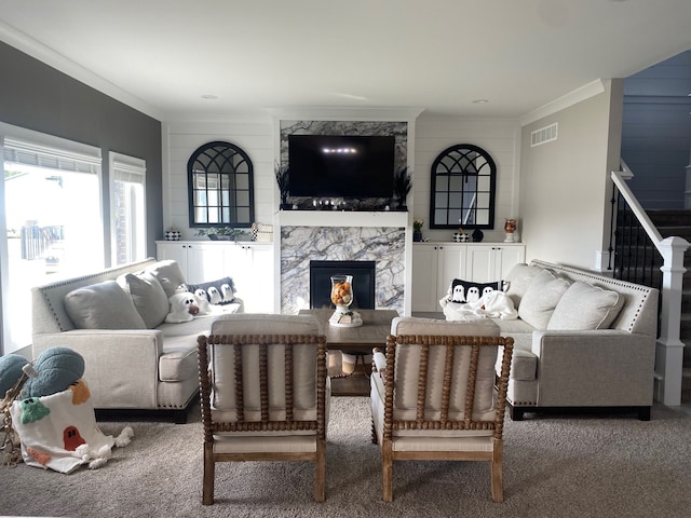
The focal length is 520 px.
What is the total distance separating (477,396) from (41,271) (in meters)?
3.54

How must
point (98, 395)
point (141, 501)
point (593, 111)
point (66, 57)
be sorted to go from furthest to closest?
point (593, 111), point (66, 57), point (98, 395), point (141, 501)

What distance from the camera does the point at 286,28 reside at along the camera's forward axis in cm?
347

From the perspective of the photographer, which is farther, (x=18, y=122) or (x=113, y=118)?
(x=113, y=118)

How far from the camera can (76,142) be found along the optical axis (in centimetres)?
446

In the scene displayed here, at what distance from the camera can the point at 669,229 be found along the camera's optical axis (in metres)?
5.23

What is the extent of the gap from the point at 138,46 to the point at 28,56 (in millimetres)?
774

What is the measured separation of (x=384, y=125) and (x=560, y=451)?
4.46m

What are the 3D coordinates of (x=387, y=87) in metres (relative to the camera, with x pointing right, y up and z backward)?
(0.41, 1.71, -5.23)

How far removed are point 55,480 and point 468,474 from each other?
2.13m

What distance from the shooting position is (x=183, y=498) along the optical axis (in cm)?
252

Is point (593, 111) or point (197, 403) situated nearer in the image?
point (197, 403)

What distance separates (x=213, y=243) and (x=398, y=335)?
184 inches

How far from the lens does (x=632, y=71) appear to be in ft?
14.4

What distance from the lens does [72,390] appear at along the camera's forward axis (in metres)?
2.90

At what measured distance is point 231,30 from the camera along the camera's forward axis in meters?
3.52

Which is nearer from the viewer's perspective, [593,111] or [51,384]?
[51,384]

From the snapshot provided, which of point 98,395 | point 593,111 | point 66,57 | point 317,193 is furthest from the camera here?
point 317,193

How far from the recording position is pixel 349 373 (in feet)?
13.5

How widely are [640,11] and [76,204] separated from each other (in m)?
4.60

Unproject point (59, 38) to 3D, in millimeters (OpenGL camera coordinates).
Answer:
(-2020, 1562, -3705)

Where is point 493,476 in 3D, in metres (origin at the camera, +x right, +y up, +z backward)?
(0.71, -1.04, -2.51)

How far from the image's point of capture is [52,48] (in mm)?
3934
